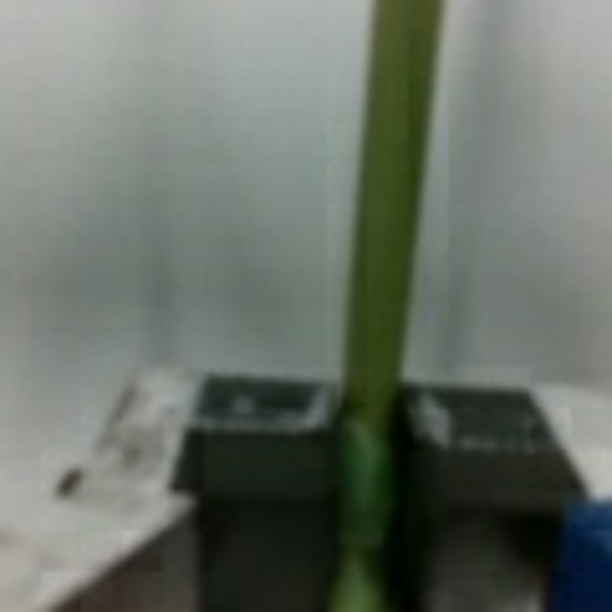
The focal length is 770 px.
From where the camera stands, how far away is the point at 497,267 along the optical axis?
33.2cm

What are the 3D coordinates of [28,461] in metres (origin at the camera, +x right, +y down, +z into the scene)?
(-0.133, 0.058, 0.344)

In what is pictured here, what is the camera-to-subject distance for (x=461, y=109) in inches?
12.51

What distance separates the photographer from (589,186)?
12.73 inches

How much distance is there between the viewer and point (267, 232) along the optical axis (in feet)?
1.068

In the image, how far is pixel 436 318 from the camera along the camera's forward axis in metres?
0.338

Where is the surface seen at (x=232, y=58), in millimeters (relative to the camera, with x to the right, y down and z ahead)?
(-40, -109, 313)

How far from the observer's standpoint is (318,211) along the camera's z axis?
12.73 inches

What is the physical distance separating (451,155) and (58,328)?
7.21 inches

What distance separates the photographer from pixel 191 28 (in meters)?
0.311

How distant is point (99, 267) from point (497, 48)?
0.615 feet

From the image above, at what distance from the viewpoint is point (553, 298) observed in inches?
13.18

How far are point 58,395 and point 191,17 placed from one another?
0.168 metres

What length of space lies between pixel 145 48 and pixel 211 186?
0.193 ft

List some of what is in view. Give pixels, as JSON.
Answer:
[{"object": "green flower stem", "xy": [385, 257]}]
